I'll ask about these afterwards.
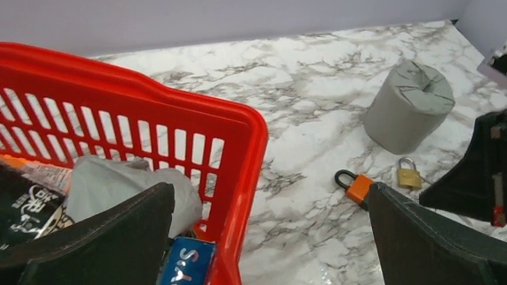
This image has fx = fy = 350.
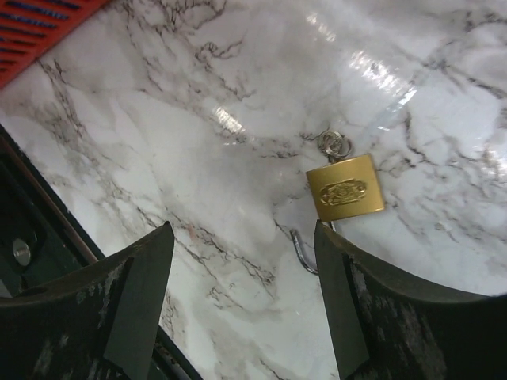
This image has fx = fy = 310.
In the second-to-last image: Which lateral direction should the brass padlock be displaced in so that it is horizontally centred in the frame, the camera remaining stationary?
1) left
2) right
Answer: 1)
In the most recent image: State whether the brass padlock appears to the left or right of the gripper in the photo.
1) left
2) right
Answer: 2)
